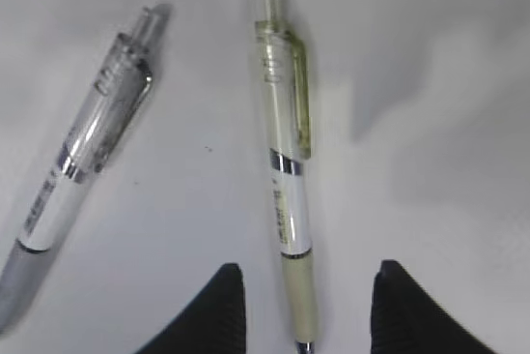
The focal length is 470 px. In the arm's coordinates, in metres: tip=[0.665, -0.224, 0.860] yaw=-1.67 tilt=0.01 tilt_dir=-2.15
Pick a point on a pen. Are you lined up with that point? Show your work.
Pen: at (282, 49)
Where the gripper would land: (301, 184)
Gap right in the image ≈ -0.007 m
Gap up in the image ≈ 0.046 m
Image right, in the arm's axes = (cos(yaw), sin(yaw)) = (cos(-1.67), sin(-1.67)) = (-0.099, -0.995)
Image up, in the arm's axes = (-sin(yaw), cos(yaw)) = (0.995, -0.099)
Move = gap right · image right + gap up · image up = -0.007 · (-0.099, -0.995) + 0.046 · (0.995, -0.099) = (0.046, 0.002) m
Goal = tip + move = (0.665, -0.224) + (0.046, 0.002) = (0.711, -0.222) m
Length of the move = √(0.046² + 0.002²) = 0.046 m
Lined up (within 0.02 m)? 0.046 ≥ 0.02, so no
